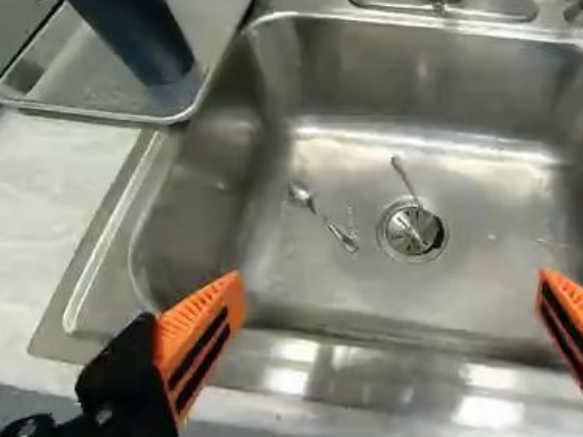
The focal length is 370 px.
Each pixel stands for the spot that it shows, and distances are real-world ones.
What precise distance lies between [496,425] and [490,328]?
0.227 meters

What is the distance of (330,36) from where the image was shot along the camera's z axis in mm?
508

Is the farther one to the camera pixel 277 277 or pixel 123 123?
pixel 277 277

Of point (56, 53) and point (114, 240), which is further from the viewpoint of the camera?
point (56, 53)

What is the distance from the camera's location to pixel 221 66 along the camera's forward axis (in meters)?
0.474

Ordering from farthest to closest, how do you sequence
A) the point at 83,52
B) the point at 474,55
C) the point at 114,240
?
1. the point at 83,52
2. the point at 474,55
3. the point at 114,240

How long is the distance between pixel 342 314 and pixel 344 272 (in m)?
0.062

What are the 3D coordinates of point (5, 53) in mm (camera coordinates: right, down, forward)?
(-311, -186, 487)

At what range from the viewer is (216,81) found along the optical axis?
474mm

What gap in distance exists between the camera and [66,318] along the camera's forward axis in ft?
1.242

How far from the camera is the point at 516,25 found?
0.418 meters

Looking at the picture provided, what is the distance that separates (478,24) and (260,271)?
1.506ft

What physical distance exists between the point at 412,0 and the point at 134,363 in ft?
1.653

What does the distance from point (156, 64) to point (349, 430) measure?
41.6 centimetres

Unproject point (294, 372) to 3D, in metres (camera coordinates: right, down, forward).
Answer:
(0.005, 0.123, 0.315)

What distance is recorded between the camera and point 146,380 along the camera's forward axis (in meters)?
0.130

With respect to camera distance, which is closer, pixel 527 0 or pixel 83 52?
pixel 527 0

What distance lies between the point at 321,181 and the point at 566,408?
1.486 ft

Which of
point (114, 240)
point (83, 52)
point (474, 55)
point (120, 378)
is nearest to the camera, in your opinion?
point (120, 378)

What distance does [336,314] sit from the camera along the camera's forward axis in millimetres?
528

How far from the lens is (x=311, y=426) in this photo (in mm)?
300

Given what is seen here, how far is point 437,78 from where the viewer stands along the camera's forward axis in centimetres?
50.4

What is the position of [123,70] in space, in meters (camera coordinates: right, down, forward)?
(-0.195, -0.178, 0.497)
